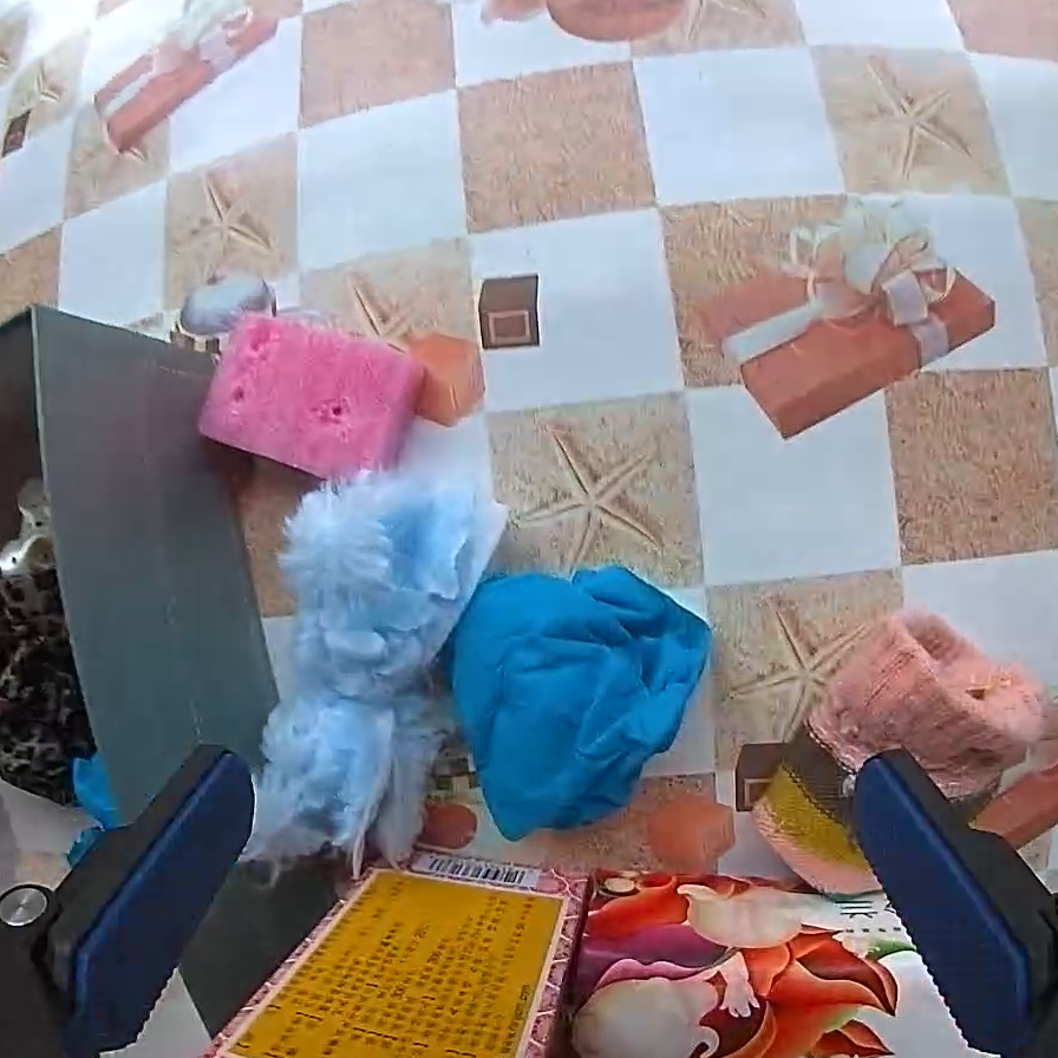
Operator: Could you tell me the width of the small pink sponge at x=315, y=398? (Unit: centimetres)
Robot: 4.7 centimetres
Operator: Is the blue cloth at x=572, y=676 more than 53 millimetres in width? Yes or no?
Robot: yes
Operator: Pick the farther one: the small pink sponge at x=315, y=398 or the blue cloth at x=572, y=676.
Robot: the small pink sponge
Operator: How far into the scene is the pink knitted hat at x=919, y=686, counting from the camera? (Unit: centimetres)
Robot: 17.0 centimetres
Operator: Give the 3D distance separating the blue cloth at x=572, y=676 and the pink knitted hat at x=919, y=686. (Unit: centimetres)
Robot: 9.2 centimetres
